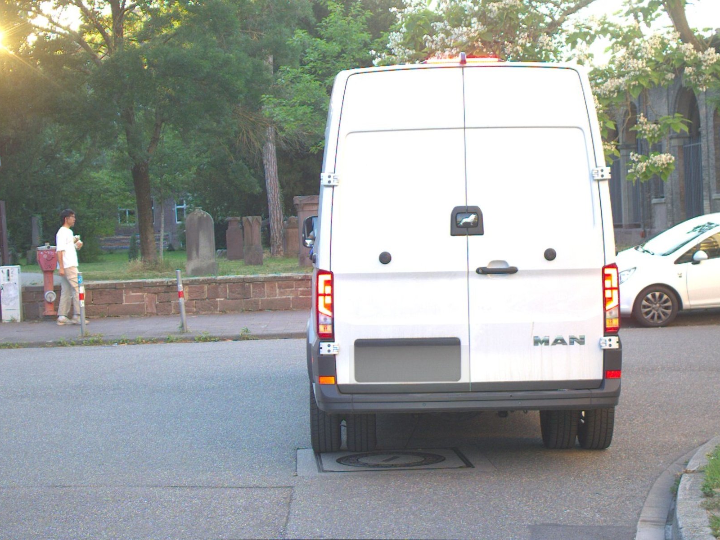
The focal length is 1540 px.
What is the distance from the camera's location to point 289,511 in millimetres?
8677

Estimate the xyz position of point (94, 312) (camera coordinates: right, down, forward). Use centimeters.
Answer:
(-447, 70, 2593)

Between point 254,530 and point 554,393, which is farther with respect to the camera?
point 554,393

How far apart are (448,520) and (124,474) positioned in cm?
252

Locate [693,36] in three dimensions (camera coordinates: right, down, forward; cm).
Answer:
(486, -338, 2257)

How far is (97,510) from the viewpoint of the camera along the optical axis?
865 cm

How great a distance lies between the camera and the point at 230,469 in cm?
1015

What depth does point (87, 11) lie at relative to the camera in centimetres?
5029

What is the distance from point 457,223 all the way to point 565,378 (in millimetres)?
1148

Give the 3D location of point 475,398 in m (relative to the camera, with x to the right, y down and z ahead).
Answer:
(0.71, 0.78, 9.40)

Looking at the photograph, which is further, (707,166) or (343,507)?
(707,166)

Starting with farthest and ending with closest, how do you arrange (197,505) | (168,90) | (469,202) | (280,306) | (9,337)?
(168,90) → (280,306) → (9,337) → (469,202) → (197,505)

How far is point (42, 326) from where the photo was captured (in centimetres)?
2507

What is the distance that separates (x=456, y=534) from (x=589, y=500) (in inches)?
48.5

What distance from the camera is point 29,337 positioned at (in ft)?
76.9

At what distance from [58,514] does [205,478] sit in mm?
1341

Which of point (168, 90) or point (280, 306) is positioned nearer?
point (280, 306)

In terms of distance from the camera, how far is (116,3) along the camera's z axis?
5097 centimetres

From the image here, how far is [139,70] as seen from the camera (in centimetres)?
4025

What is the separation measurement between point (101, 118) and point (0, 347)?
19.7 m

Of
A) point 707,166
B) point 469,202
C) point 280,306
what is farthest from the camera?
point 707,166

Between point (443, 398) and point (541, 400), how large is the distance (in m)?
0.60

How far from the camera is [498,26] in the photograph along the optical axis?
2421cm
